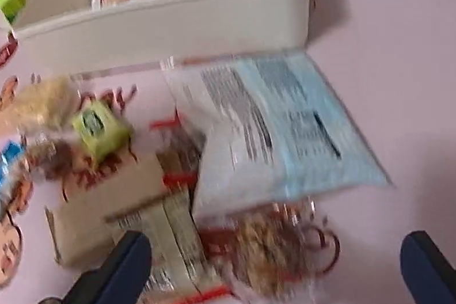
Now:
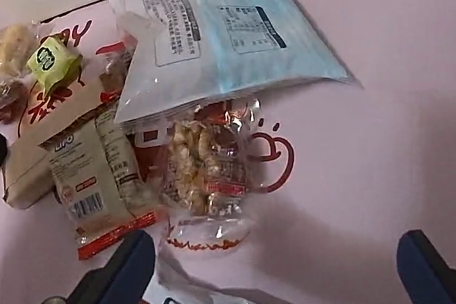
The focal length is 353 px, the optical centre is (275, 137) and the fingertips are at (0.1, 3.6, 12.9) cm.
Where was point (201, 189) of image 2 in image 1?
[270, 278]
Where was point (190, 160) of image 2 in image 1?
[261, 253]
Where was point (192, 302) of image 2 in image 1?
out of view
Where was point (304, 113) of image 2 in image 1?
[348, 207]
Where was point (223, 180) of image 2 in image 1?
[289, 270]
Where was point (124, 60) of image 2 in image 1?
[183, 144]
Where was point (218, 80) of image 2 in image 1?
[286, 187]
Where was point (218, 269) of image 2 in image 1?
out of view
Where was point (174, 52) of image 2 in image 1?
[249, 159]
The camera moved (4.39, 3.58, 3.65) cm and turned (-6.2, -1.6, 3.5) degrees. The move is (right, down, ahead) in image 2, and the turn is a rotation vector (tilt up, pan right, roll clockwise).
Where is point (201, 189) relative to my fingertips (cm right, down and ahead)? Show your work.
Same point in image 1: (270, 278)
Lens distortion: small
Without the rotation = (270, 278) rotated by (6.2, 1.6, -3.5) degrees = (287, 235)
Parallax in x = 287 − 201 = 86 px
Pixels from centre = 287 − 275 = 12 px
Depth = (focal length × move right − pixels from centre × move ahead) / parallax = (353 × 4.39 − 12 × 3.65) / 86 = (1549.67 − 43.8) / 86 = 1505.87 / 86 = 17.5 cm
Right of the camera ≈ -3.8 cm
Down from the camera ≈ 2.7 cm
Offset = (right, down, depth) − fingertips = (-3.8, 2.7, 17.5) − (0.1, 3.6, 12.9) = (-3.9, -0.9, 4.6) cm
Would closing now pinch that exact spot? no
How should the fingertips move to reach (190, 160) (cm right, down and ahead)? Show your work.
Same point in image 1: (261, 253)
Lens distortion: small
Without the rotation = (261, 253) rotated by (6.2, 1.6, -3.5) degrees = (277, 212)
Parallax in x = 277 − 190 = 87 px
Pixels from centre = 277 − 275 = 2 px
Depth = (focal length × move right − pixels from centre × move ahead) / parallax = (353 × 4.39 − 2 × 3.65) / 87 = (1549.67 − 7.3) / 87 = 1542.37 / 87 = 17.7 cm
Right of the camera = (x − centre x) × depth / focal length = (190 − 275) × 17.7 / 353 = -4.3 cm
Down from the camera = (y − centre y) × depth / focal length = (160 − 137) × 17.7 / 353 = 1.2 cm
Offset = (right, down, depth) − fingertips = (-4.3, 1.2, 17.7) − (0.1, 3.6, 12.9) = (-4.4, -2.4, 4.8) cm
Would closing now pinch that exact spot? no
